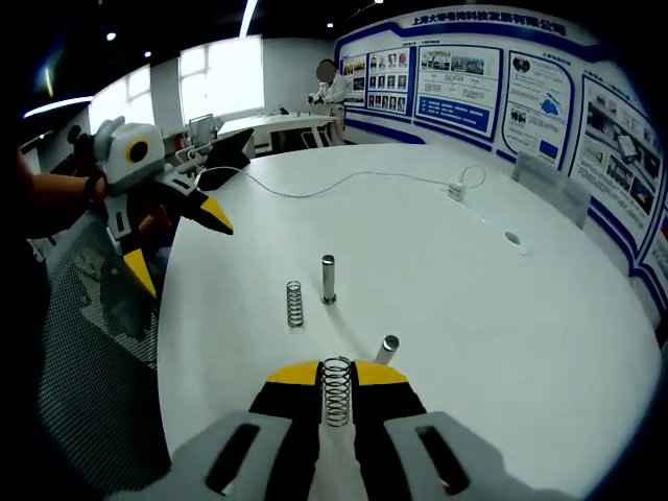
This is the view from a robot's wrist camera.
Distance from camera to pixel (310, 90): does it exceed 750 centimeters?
No
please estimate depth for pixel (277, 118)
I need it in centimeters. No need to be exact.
211 centimeters
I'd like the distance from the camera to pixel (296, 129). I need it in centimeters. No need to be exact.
226 centimeters
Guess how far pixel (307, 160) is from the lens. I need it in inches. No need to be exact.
25 inches
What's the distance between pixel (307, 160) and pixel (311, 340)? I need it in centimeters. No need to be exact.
58 centimeters
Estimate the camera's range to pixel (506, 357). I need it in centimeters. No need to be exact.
17 centimeters
